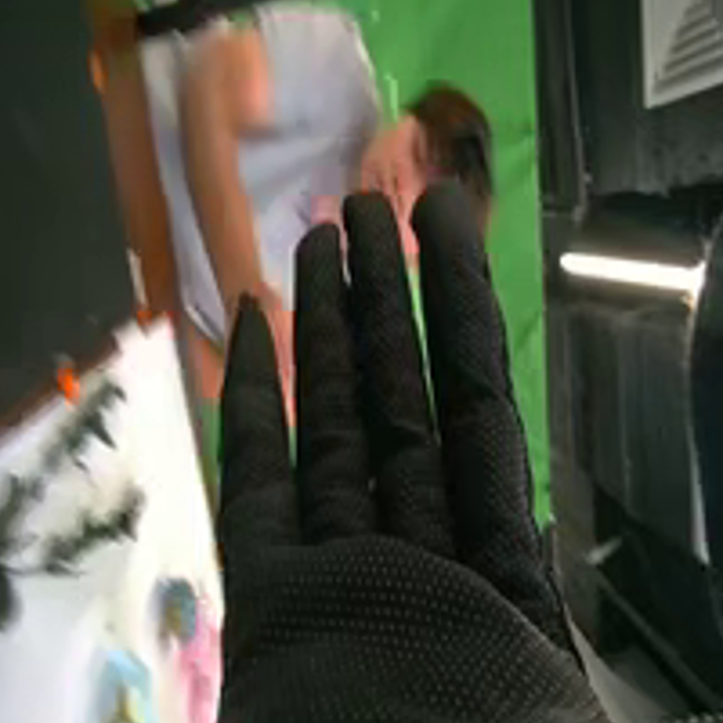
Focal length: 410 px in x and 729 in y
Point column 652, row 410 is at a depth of 199 centimetres.
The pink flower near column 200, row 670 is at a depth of 33 centimetres.
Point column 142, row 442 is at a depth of 30 centimetres.
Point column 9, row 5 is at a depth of 23 centimetres.
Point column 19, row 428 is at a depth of 19 centimetres.
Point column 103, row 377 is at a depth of 26 centimetres.
